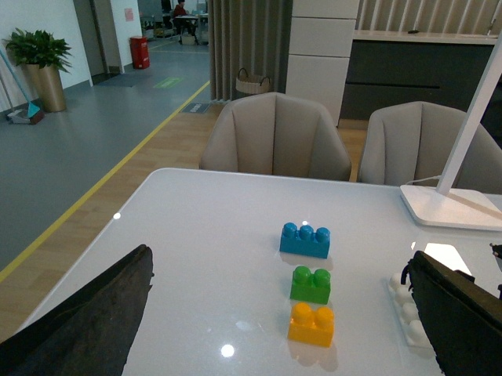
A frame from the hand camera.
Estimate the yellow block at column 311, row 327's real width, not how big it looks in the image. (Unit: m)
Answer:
0.060
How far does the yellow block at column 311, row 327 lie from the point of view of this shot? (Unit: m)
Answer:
0.437
